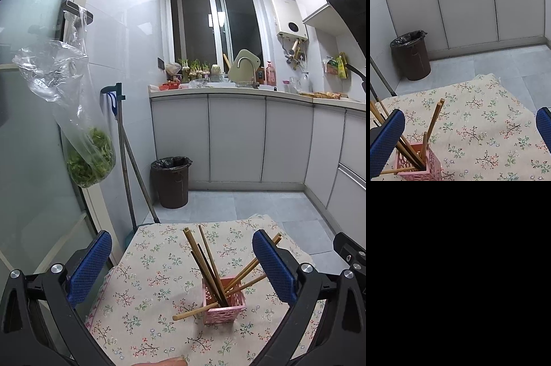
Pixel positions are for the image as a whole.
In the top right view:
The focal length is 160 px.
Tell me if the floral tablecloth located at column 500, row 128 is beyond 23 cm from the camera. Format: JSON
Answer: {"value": true}
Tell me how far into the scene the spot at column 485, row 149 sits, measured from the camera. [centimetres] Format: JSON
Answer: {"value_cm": 39.9}
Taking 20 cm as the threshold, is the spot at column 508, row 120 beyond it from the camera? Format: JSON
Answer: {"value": true}
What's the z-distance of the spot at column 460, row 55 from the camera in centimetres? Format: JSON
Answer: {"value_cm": 133.2}
